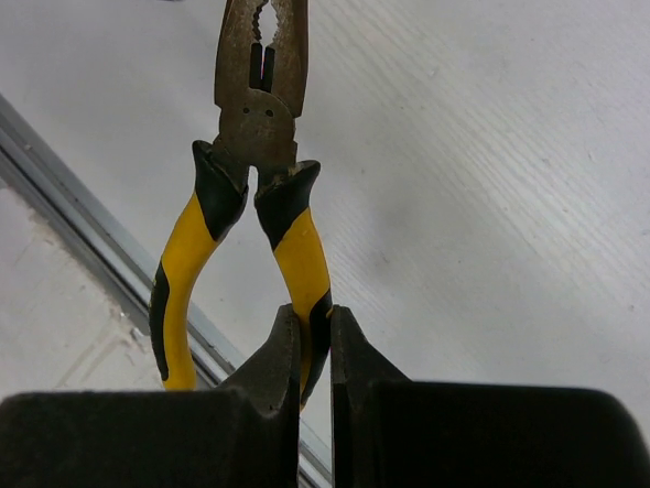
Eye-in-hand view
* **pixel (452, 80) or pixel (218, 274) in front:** pixel (452, 80)
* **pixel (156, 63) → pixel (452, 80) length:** 0.181 m
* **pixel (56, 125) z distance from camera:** 0.293 m
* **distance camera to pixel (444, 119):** 0.243 m
